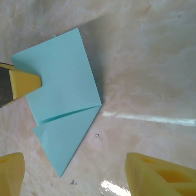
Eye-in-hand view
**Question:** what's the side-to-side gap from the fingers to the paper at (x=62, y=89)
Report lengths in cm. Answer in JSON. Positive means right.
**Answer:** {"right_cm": -1.5}

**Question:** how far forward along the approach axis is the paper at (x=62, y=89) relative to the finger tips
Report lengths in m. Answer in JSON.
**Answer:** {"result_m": 0.116}

